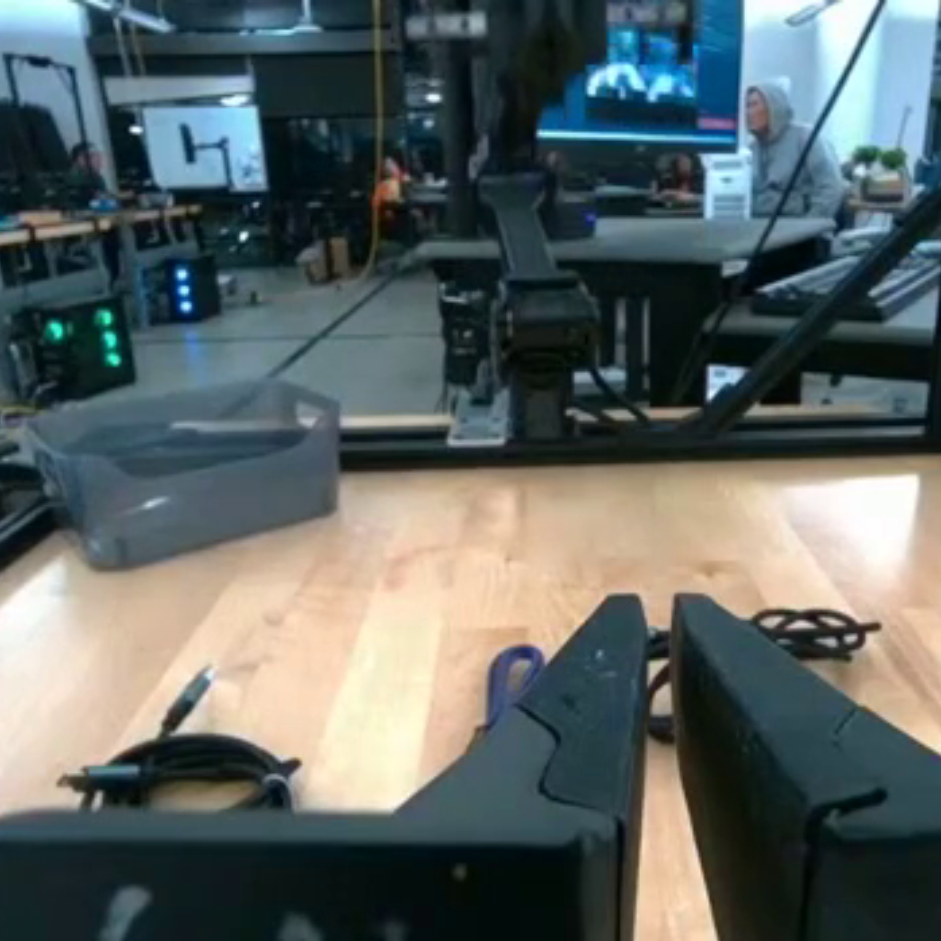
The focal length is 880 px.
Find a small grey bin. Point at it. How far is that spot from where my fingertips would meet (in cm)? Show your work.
Where the fingertips would meet: pixel (652, 645), depth ~ 11.0 cm
Small grey bin: pixel (181, 470), depth ~ 58.0 cm
Forward = object depth - fingertip depth = 58.0 - 11.0 = 47.0 cm
Right of the fingertips ~ -26.9 cm
Down from the fingertips ~ -3.4 cm
Distance = sqrt(forward**2 + right**2 + down**2) = sqrt(47.0**2 + (-26.9)**2 + (-3.4)**2) = 54.3 cm
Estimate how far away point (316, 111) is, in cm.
534.6
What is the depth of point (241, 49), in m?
5.16
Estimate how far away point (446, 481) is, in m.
0.72
